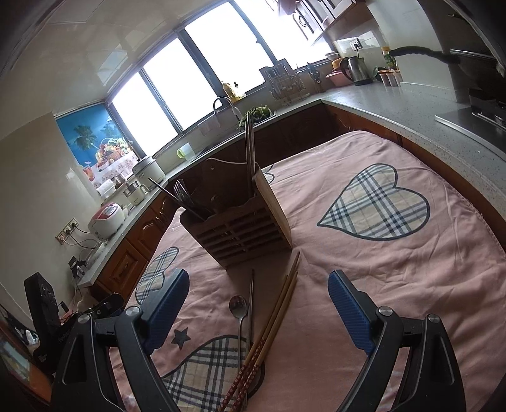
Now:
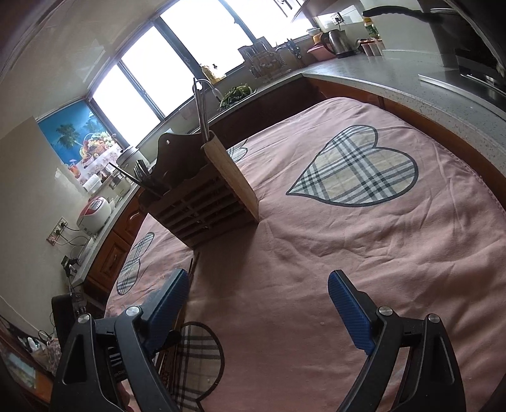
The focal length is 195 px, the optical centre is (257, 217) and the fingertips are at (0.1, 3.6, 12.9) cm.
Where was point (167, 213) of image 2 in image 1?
[207, 235]
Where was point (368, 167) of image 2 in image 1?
[389, 206]
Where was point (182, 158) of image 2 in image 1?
[226, 185]
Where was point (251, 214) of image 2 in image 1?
[287, 241]
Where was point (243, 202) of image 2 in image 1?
[282, 231]
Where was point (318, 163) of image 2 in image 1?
[345, 198]
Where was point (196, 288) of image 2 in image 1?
[231, 305]
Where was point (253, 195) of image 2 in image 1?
[287, 224]
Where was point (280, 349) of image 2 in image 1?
[318, 356]
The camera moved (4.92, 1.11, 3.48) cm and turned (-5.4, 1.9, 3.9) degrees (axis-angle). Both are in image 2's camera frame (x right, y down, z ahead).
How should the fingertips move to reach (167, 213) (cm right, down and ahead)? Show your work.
In image 1: (207, 235)
Lens distortion: too large to triangulate
Estimated depth ≈ 28.1 cm
Right of the camera ≈ -14.0 cm
Down from the camera ≈ -0.6 cm
From the fingertips = (right, down, depth) - fingertips = (-14.0, -0.6, 28.1) - (0.1, 3.6, 12.9) = (-14.1, -4.2, 15.2) cm
Between the fingers? no
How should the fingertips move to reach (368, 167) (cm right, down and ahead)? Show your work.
In image 1: (389, 206)
Lens distortion: too large to triangulate
Estimated depth ≈ 22.9 cm
Right of the camera ≈ 15.3 cm
Down from the camera ≈ -6.8 cm
From the fingertips = (right, down, depth) - fingertips = (15.3, -6.8, 22.9) - (0.1, 3.6, 12.9) = (15.2, -10.4, 10.0) cm
Between the fingers? no
